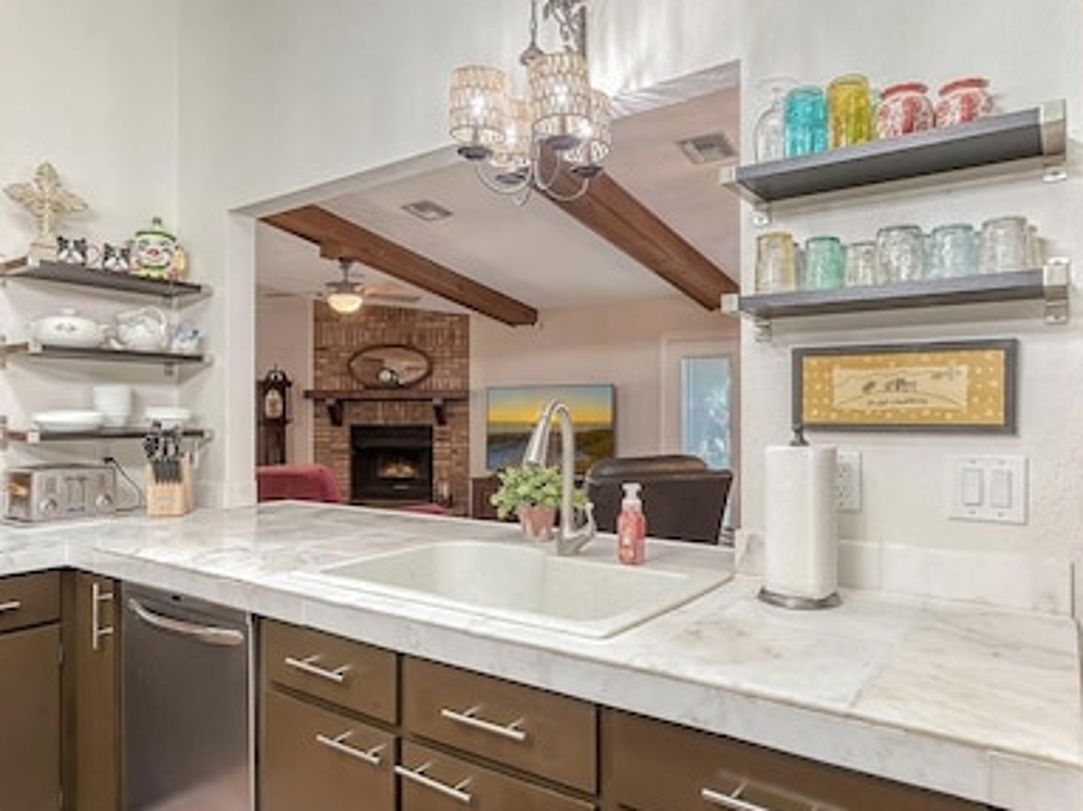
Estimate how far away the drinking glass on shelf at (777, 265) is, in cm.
150.2
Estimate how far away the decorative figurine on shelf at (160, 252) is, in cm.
263.5
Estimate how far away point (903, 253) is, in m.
1.38
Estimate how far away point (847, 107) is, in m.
1.41
